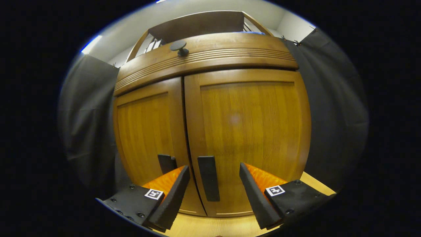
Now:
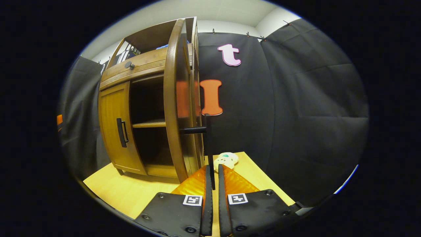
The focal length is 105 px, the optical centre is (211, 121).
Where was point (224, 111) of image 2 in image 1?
hidden
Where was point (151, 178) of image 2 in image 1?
[203, 213]
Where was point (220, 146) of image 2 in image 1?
hidden
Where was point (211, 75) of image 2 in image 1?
hidden
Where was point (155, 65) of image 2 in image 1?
[239, 53]
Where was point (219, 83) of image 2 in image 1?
hidden
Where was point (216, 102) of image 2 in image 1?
hidden
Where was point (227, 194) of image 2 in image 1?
on the gripper
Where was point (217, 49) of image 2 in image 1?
hidden
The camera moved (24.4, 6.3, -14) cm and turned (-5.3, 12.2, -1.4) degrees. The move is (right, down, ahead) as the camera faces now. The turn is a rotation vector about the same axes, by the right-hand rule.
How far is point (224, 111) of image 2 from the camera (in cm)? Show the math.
Match in image 1: hidden, so can't triangulate
Depth ~ 75.0 cm
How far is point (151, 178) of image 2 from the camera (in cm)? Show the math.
Match in image 1: (203, 213)
Lens distortion: too large to triangulate
Depth ~ 46.8 cm
